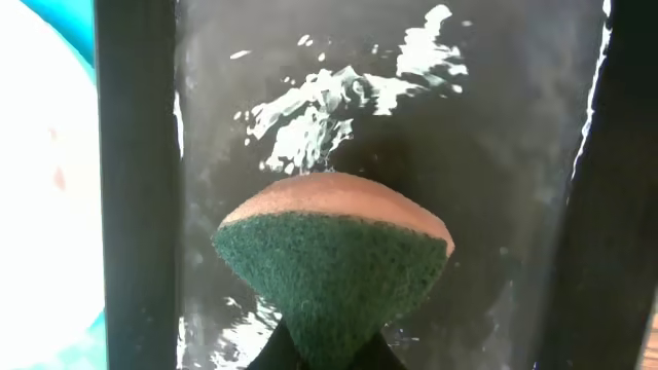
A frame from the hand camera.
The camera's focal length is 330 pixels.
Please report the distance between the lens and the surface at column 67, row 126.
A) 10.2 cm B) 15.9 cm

B

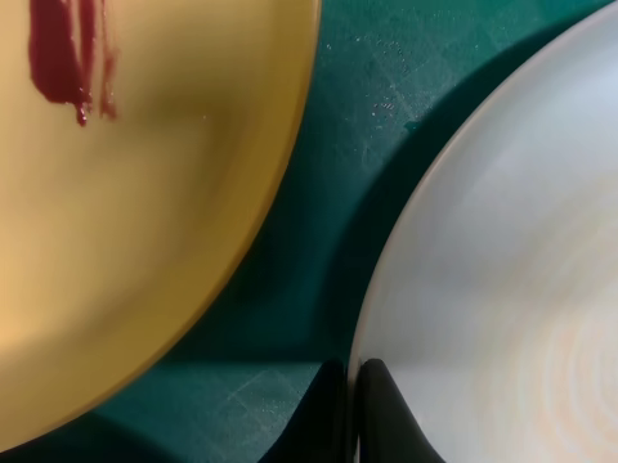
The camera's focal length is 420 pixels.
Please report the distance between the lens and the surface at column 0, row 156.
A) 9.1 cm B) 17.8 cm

A

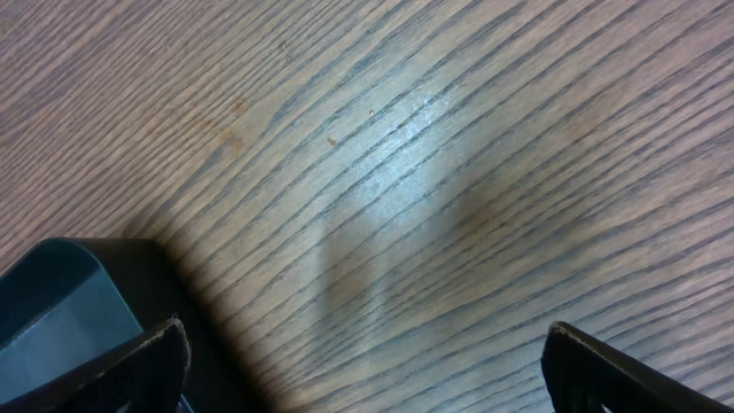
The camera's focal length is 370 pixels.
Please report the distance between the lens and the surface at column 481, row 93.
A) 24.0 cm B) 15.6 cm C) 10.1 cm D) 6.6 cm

B

